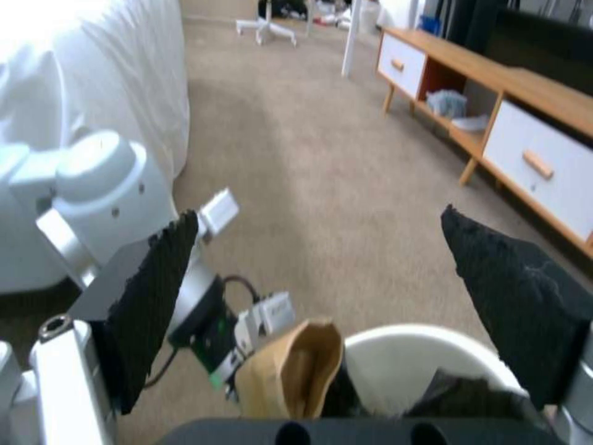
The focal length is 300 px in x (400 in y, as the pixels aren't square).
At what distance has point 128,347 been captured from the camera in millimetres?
77

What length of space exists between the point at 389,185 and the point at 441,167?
0.376 meters

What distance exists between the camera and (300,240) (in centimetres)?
105.5

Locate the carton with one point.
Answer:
(291,365)

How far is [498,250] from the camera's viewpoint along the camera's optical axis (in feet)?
0.301

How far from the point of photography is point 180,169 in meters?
1.198

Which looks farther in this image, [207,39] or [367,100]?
[207,39]

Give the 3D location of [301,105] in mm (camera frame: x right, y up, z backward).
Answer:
(30, 562, -1931)

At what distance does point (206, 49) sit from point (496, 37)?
2122 mm

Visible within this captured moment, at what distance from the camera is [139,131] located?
2.324 feet

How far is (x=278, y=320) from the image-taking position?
32.1 centimetres

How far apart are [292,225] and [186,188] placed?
0.436m

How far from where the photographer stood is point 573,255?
1.163 m

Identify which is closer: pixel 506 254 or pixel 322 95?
pixel 506 254

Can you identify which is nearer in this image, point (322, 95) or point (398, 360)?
point (398, 360)

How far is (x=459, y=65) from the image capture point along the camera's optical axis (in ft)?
4.670

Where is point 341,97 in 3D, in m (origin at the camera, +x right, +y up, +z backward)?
(0.313, 0.666, -2.132)

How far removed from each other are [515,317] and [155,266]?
0.106m
